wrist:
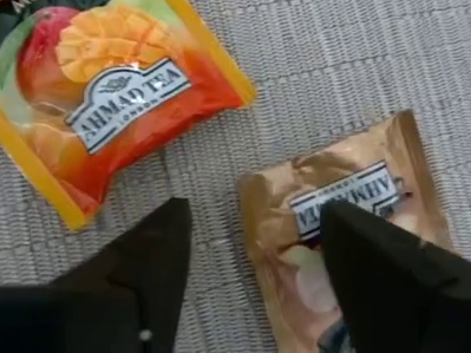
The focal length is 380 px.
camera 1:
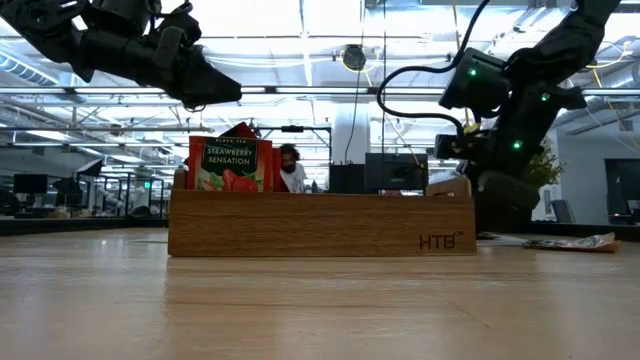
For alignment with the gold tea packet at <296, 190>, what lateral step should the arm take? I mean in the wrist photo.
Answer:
right 0.5 in
